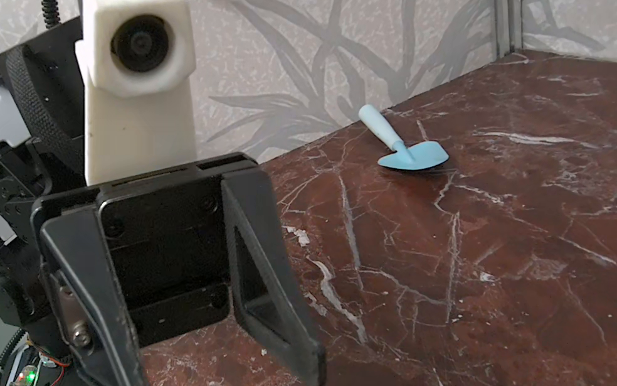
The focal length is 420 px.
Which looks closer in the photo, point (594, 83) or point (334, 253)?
point (334, 253)

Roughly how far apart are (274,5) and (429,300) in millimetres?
499

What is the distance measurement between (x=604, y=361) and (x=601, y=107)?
35.2 cm

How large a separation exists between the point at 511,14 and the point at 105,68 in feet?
2.72

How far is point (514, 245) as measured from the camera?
432mm

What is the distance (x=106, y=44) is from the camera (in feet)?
0.42

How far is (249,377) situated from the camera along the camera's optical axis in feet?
1.18

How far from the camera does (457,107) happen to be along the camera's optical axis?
26.92 inches

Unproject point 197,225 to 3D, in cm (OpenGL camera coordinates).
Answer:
(-4.8, -1.3, -17.6)

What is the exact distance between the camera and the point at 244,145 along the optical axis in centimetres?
76.1

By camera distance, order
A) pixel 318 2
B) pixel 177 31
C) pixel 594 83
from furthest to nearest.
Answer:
pixel 318 2
pixel 594 83
pixel 177 31

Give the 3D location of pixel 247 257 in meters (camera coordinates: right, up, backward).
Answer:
(-0.026, -0.025, -0.173)

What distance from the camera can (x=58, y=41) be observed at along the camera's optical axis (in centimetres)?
18.9

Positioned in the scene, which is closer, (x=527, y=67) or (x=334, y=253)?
(x=334, y=253)

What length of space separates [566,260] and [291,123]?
0.47 metres

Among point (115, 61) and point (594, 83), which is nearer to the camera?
point (115, 61)

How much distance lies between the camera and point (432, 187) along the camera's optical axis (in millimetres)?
533

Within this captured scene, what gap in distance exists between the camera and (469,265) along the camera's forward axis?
0.42 m

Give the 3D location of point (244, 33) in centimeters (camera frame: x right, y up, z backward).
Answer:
(-10.9, 24.5, -69.1)

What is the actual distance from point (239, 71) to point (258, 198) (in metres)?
0.58

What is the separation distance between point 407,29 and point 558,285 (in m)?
0.53

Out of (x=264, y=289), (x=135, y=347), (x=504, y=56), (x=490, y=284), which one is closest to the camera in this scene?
(x=135, y=347)

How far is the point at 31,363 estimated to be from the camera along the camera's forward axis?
1.357 feet
